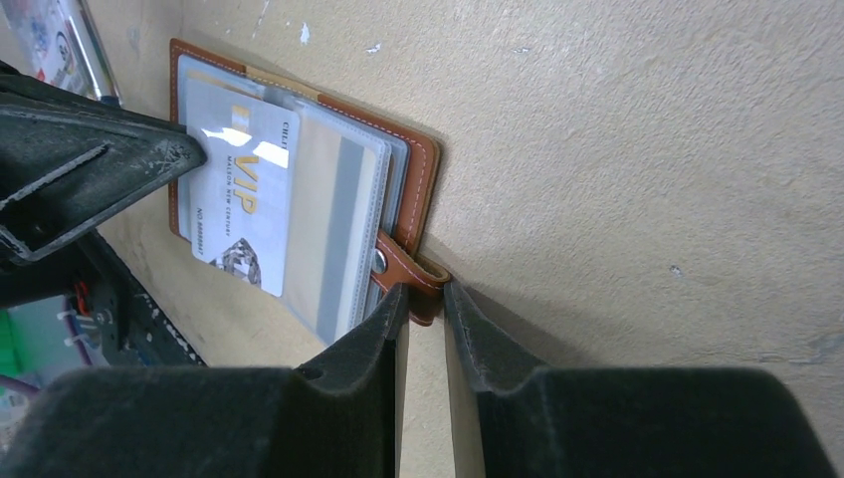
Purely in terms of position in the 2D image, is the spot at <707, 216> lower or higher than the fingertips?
Higher.

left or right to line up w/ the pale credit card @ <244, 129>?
Left.

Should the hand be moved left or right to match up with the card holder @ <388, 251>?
Left.

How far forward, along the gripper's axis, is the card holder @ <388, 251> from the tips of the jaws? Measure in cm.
Roughly 1.2 cm.

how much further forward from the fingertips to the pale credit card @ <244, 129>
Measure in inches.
Roughly 2.6 in.

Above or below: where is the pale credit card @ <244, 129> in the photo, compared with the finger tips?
Above.

